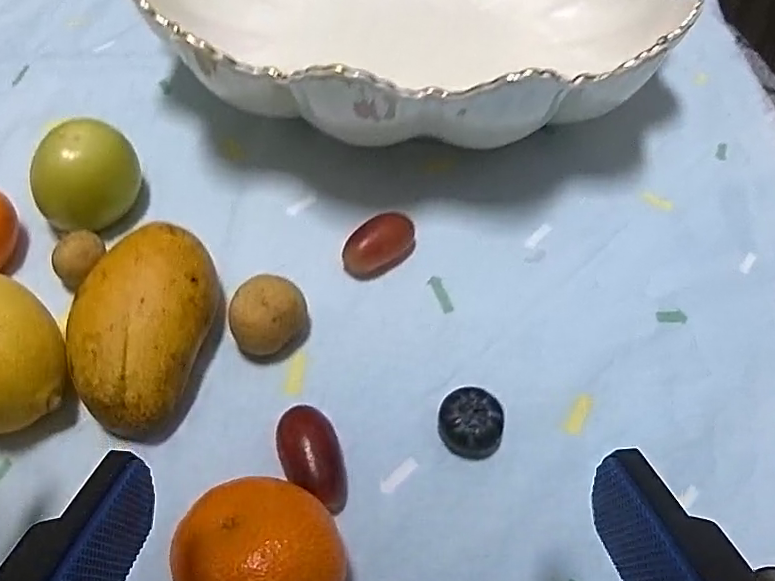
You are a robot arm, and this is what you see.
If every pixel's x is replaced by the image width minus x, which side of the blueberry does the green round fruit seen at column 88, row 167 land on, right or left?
right
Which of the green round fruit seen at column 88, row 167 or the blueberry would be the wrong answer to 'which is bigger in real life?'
the blueberry
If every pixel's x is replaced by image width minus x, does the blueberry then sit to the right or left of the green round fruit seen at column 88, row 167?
left
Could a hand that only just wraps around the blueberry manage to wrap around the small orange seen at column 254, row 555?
no
